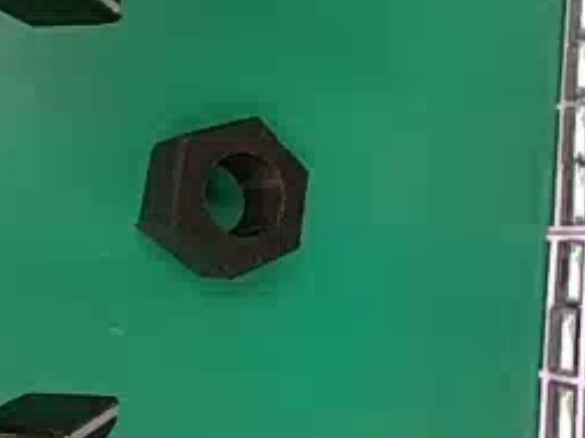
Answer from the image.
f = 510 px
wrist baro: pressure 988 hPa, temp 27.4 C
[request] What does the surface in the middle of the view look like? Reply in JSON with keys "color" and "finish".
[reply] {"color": "green", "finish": "smooth"}
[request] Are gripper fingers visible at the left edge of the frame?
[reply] Yes, two dark fingertips show at the left edge, one at the top and one at the bottom.
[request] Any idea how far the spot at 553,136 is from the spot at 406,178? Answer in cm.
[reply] 27.8 cm
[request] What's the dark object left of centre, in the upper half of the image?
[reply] It's a dark hex nut with a round hole through it.
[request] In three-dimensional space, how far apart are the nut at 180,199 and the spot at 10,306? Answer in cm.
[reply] 10.2 cm
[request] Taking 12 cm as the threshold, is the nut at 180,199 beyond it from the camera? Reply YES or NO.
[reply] YES
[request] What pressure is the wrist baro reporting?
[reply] The wrist baro reports a pressure of 988 hPa.
